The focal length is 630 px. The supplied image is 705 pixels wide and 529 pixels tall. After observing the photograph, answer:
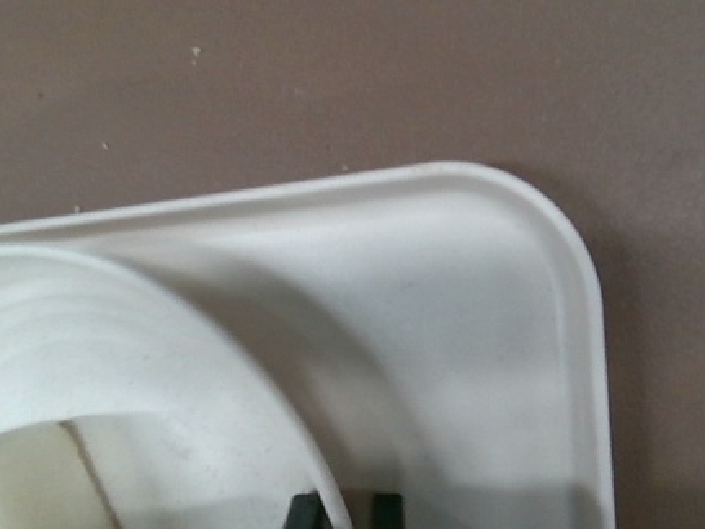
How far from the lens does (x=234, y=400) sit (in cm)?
15.6

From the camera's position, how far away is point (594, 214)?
5.44 inches

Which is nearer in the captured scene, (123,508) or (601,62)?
(601,62)

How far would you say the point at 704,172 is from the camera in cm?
13.0

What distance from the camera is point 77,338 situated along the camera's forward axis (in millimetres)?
169

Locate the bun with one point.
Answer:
(10, 518)

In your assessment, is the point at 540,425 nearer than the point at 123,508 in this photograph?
Yes

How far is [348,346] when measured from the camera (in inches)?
5.82

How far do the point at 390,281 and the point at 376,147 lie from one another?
3.6 cm

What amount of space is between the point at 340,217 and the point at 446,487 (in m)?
0.067

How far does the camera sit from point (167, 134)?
0.181 m

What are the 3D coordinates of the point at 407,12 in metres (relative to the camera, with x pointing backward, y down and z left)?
(-0.154, -0.060, -0.013)

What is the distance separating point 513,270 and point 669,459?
54 millimetres

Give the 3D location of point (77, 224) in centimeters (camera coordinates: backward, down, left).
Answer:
(-17.2, -1.0, 7.3)

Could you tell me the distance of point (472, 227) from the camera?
0.137 metres

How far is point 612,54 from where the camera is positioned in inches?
5.38
